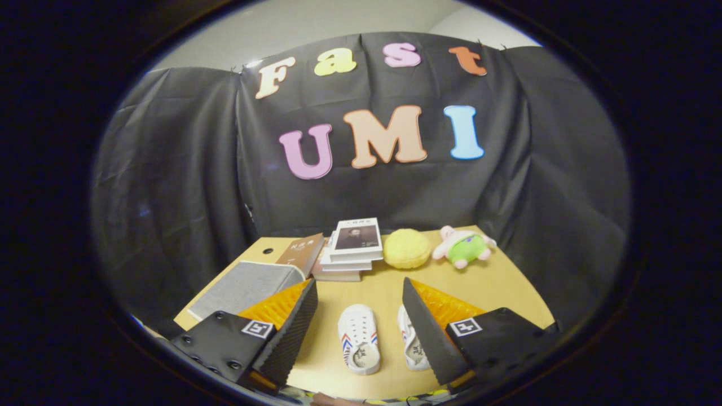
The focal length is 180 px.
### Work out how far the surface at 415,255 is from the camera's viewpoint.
Roughly 21.5 in.

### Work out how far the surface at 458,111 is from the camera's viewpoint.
Roughly 26.8 in.

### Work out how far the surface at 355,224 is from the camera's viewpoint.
Roughly 30.2 in.

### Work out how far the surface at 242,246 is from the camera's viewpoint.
Roughly 36.6 in.

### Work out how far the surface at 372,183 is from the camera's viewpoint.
Roughly 34.3 in.

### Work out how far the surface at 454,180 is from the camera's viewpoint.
Roughly 31.9 in.

